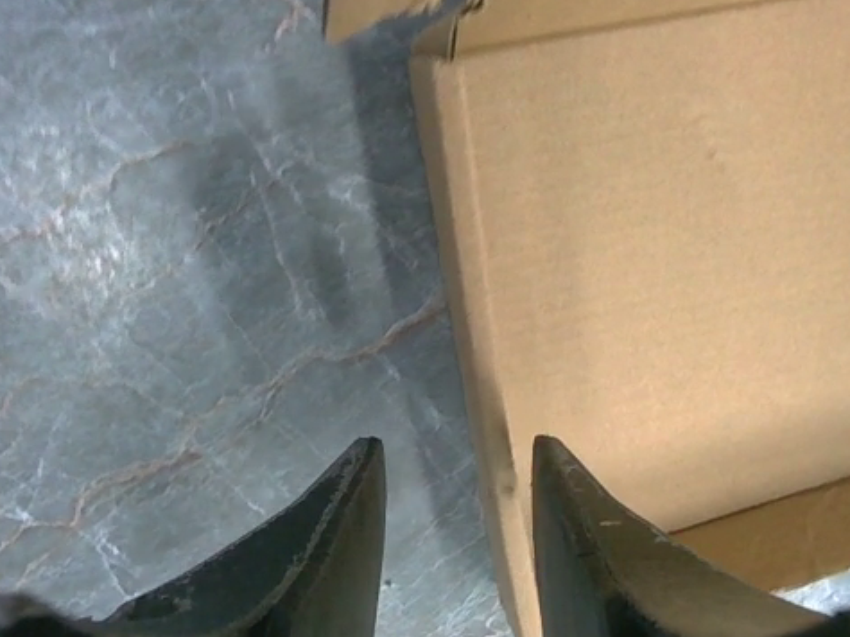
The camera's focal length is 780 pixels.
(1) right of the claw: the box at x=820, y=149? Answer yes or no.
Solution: yes
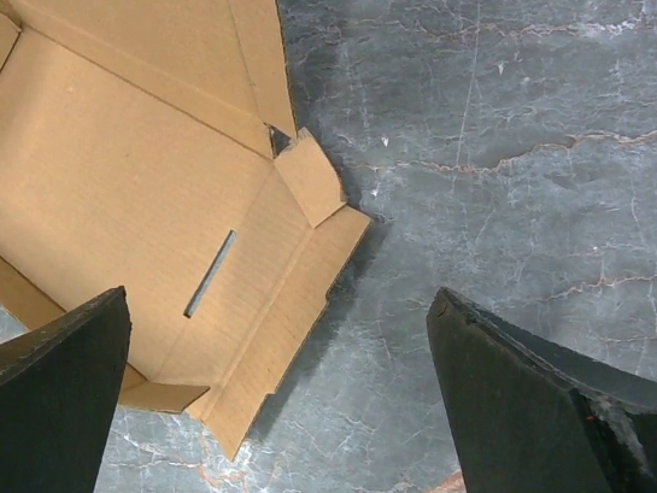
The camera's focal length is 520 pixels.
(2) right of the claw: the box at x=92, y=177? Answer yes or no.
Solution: no
